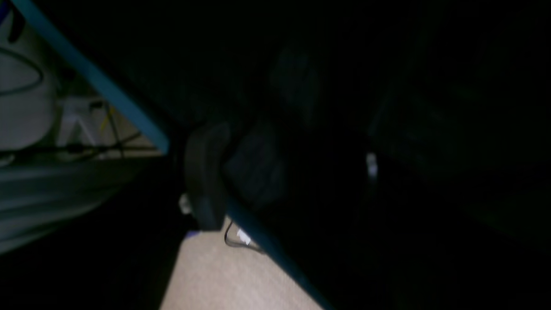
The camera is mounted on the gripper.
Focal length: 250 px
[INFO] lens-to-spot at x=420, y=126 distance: 107 millimetres
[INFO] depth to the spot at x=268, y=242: 134 millimetres
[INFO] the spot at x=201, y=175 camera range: 80 millimetres
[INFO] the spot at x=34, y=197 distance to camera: 212 millimetres
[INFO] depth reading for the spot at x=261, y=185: 133 millimetres
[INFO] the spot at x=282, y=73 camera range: 126 millimetres
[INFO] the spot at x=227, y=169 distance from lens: 136 millimetres
